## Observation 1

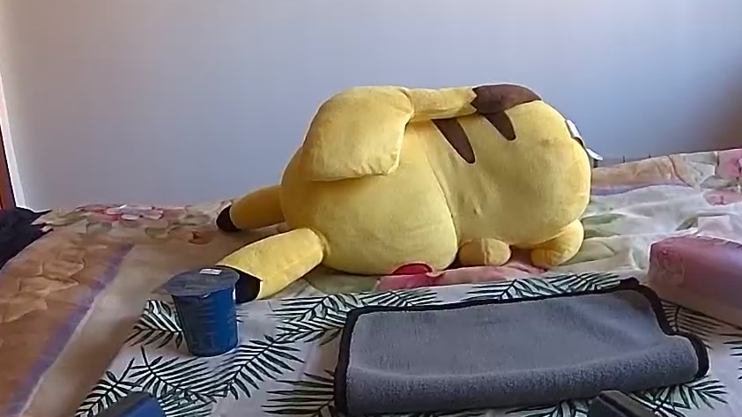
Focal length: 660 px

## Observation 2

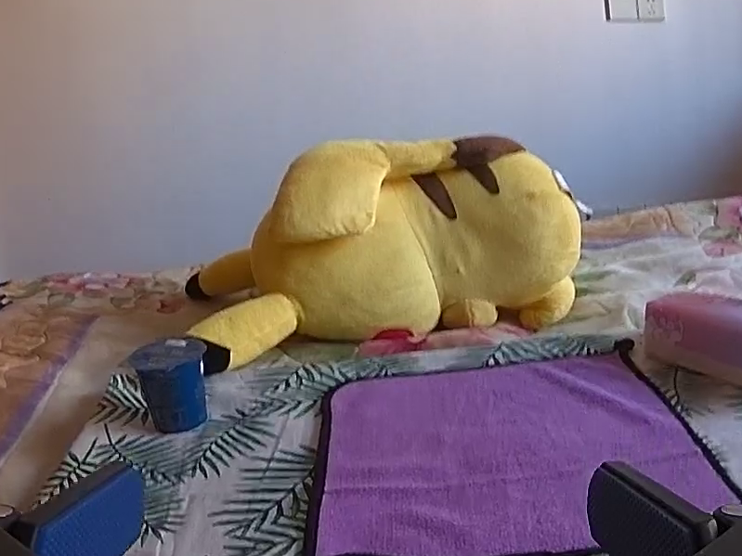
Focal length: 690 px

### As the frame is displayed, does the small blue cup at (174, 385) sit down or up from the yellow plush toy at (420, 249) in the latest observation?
down

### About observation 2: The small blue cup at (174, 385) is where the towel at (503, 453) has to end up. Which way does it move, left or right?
left

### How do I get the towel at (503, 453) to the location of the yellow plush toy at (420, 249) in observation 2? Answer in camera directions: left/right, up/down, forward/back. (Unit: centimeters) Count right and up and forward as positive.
-4.2, 17.0, 27.0

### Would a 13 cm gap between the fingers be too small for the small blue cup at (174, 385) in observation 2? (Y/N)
N

